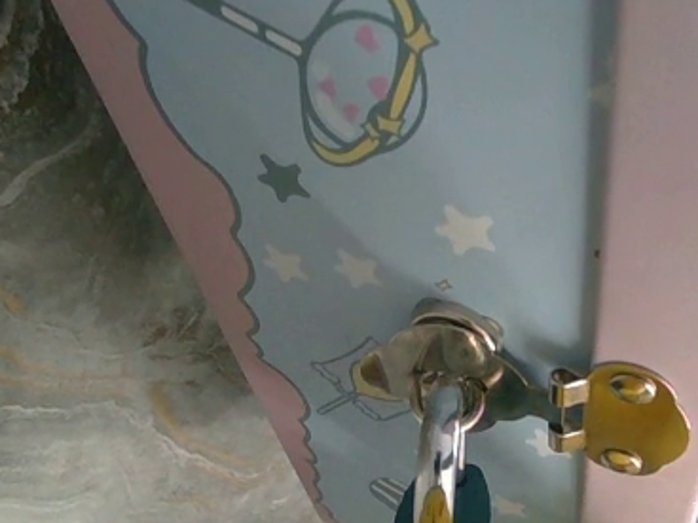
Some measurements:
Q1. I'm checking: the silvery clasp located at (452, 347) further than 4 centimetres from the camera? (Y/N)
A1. Y

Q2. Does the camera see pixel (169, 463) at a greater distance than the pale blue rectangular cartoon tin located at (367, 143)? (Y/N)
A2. Y

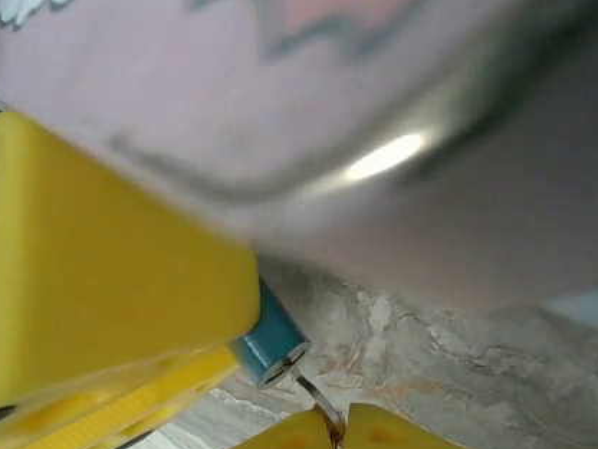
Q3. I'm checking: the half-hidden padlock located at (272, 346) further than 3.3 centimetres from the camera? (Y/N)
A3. Y

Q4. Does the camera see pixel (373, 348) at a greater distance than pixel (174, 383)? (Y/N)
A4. Y

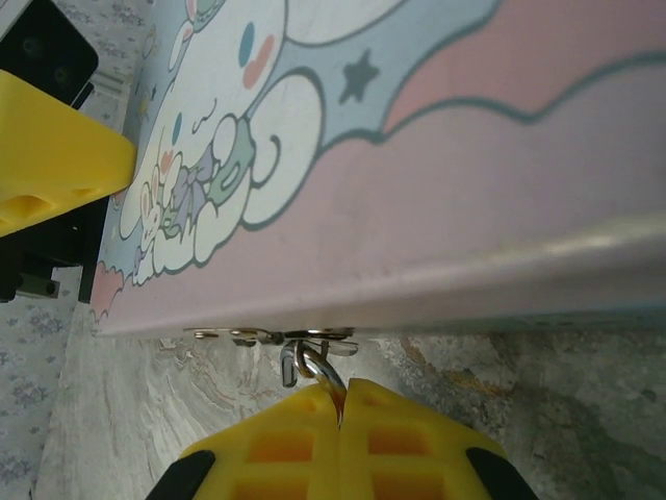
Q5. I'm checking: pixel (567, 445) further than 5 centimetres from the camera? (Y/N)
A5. Y

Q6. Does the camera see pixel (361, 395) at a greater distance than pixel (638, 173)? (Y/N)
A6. Y

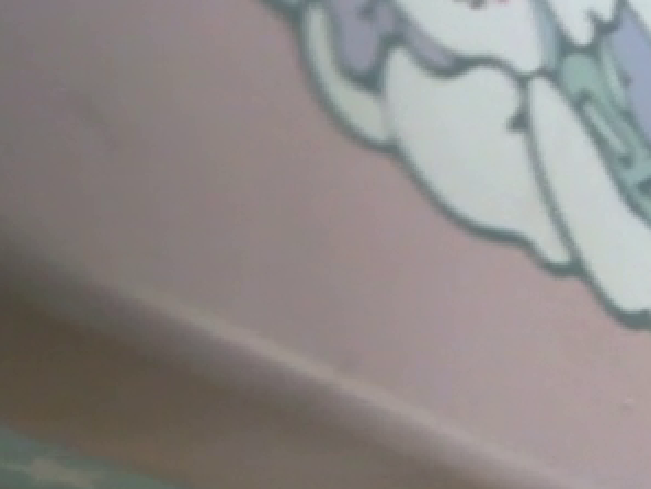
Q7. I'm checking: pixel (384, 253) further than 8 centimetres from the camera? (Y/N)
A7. N

